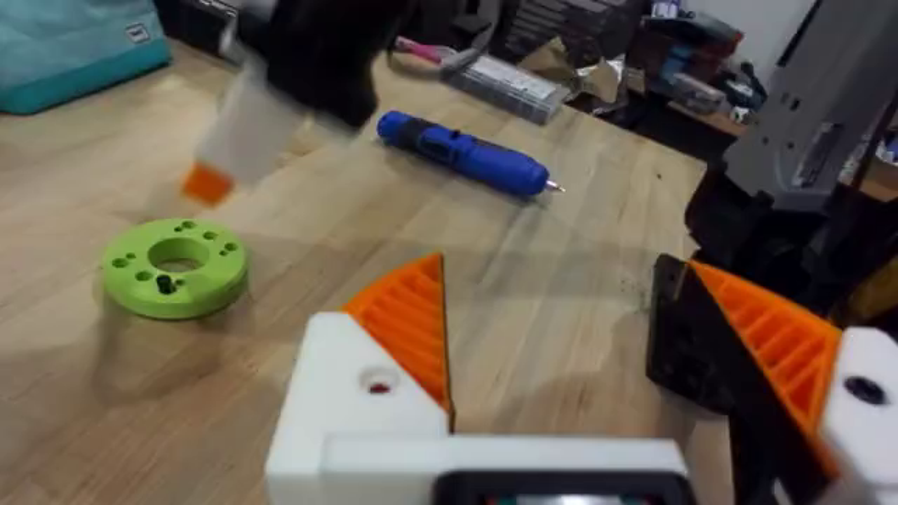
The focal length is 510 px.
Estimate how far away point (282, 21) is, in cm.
21.0
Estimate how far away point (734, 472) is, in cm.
36.2
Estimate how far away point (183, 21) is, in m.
0.658
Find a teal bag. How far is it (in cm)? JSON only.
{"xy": [79, 44], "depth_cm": 49.5}
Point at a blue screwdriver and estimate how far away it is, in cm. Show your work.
Location: (481, 160)
Endpoints: (378, 125), (562, 189)
Apparent size = √((562 - 378)² + (189 - 125)²) = 195 px
Actual size ≈ 23.1 cm
Depth = focal length × actual size / apparent size = 510 × 23.1 / 195 = 60.4 cm
